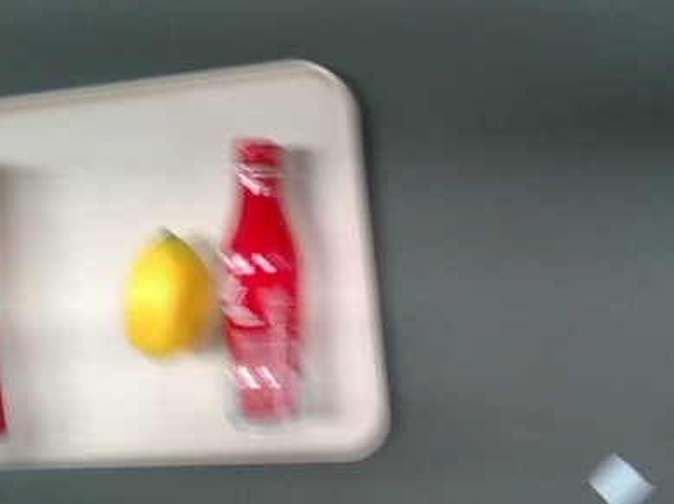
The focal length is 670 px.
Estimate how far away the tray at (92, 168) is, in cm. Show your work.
Real span ≈ 27.3 cm
Edge pixels: (111, 85), (160, 463)
Apparent span = √((160 - 111)² + (463 - 85)²) = 381 px
Distance from the camera = focal length × real span / apparent span = 670 × 27.3 / 381 = 48.0 cm
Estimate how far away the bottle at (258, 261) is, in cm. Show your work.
Real span ≈ 19.0 cm
Edge pixels: (255, 138), (264, 426)
Apparent span = √((264 - 255)² + (426 - 138)²) = 288 px
Distance from the camera = focal length × real span / apparent span = 670 × 19.0 / 288 = 44.2 cm
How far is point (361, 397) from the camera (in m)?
0.472
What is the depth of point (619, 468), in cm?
46.4
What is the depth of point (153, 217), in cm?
46.9
